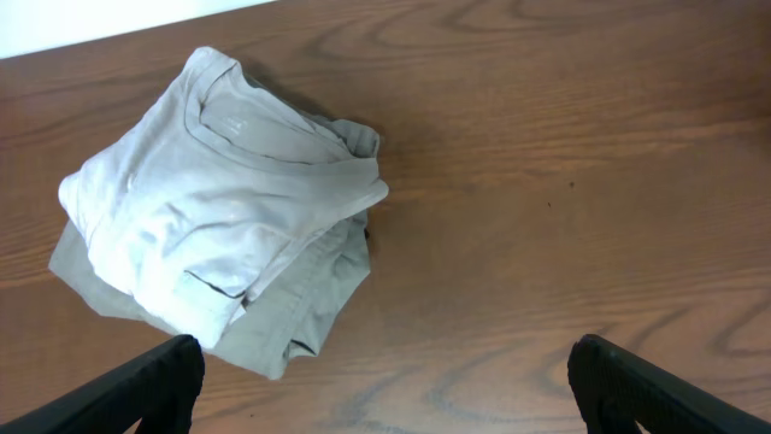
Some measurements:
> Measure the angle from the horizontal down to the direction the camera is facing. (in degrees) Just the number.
74
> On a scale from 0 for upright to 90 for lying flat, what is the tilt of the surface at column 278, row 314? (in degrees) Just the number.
65
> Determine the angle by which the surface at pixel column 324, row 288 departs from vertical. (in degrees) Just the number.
33
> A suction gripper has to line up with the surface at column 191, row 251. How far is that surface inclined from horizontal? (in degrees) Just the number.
6
